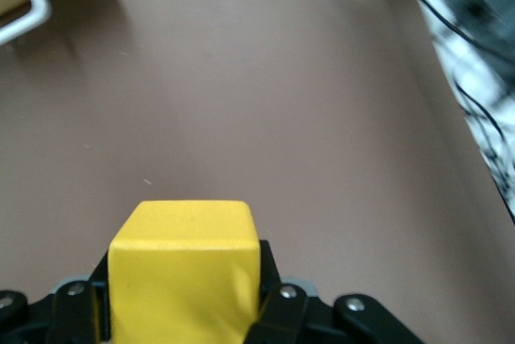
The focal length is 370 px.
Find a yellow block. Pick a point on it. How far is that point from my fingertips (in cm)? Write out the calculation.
Where the fingertips would meet: pixel (194, 259), depth ≈ 16.4 cm
Yellow block: pixel (185, 256), depth ≈ 12.0 cm
Ahead = object depth − fingertip depth = 12.0 − 16.4 = -4.4 cm
Right of the fingertips ≈ 0.0 cm
Down from the fingertips ≈ -1.7 cm
Distance = √(ahead² + right² + down²) = √((-4.4)² + 0.0² + (-1.7)²) = 4.7 cm
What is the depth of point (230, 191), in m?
0.525
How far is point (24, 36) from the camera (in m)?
0.519
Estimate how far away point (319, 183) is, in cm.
52.3
